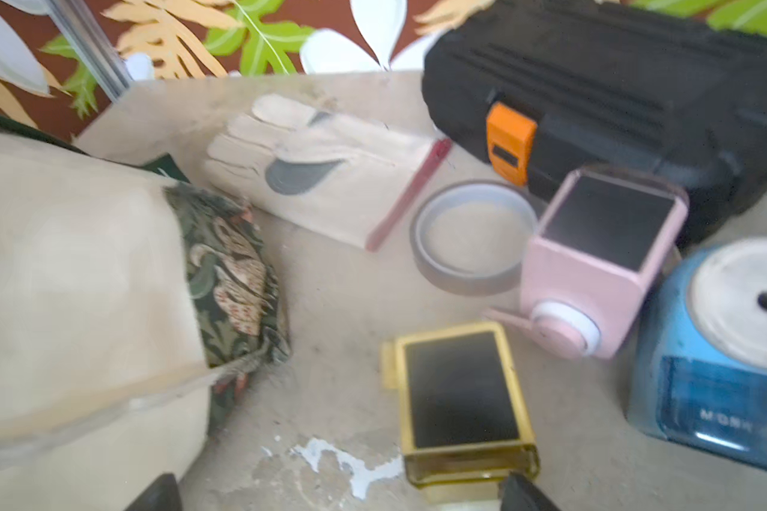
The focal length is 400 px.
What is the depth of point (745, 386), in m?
0.154
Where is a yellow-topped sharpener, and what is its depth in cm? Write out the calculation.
Pixel: (466, 427)
Edges: (400, 430), (523, 400)
Apparent size = sqrt((523 - 400)^2 + (430 - 400)^2) = 127 px
Physical size: about 4.7 cm
Distance = focal length * physical size / apparent size = 400 * 4.7 / 127 = 14.8 cm
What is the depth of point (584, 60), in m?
0.277
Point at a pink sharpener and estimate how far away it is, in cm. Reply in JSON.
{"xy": [602, 239], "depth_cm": 18.6}
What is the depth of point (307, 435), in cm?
25.3
